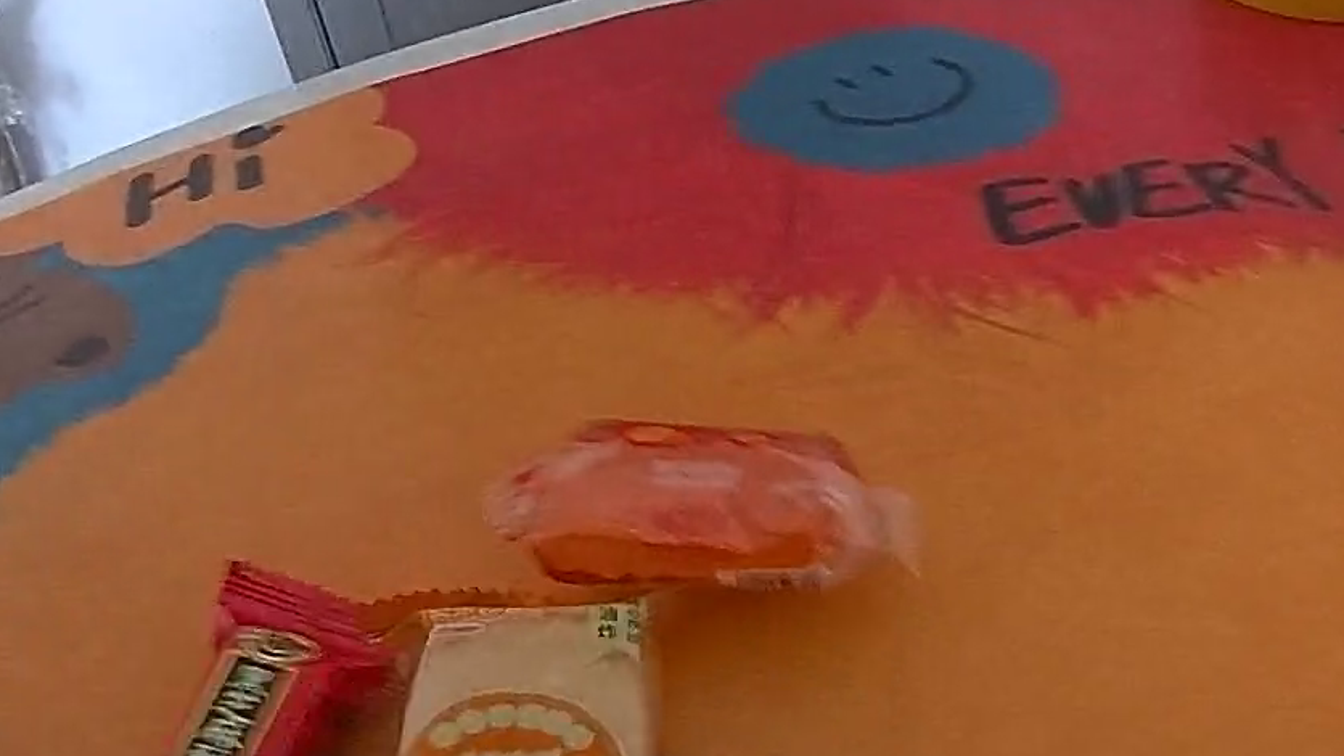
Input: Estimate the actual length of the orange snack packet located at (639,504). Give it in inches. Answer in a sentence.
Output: Along its longest axis, the orange snack packet located at (639,504) measures 2.7 inches.
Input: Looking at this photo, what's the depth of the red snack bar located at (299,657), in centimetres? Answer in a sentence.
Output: In this image, the depth of the red snack bar located at (299,657) is roughly 18.5 centimetres.
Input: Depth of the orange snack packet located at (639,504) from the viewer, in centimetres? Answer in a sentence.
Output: The range from the camera to the orange snack packet located at (639,504) is 18.0 centimetres.
